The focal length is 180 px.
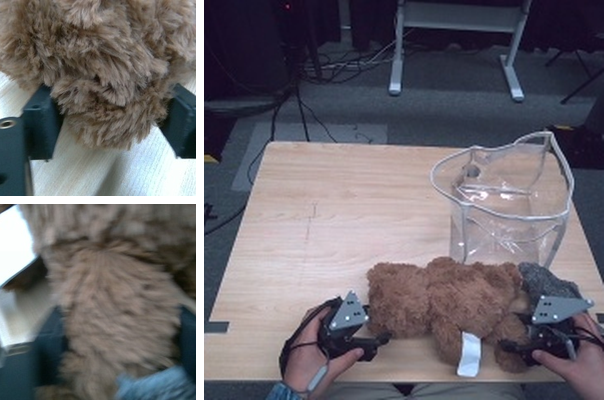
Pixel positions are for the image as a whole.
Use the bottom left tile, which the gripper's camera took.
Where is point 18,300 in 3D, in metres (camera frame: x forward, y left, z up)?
(0.156, 0.069, 0.001)

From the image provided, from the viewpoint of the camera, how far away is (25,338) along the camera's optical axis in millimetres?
135

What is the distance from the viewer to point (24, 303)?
0.15 meters

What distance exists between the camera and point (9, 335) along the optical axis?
142 millimetres

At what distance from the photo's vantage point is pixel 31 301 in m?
0.15

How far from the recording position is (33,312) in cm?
14.9

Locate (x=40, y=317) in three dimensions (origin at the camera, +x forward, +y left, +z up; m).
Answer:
(0.146, 0.047, -0.013)

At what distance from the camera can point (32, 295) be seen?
0.514 feet

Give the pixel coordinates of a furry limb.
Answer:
(112, 322)

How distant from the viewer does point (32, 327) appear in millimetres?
142

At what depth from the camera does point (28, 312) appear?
0.491 ft
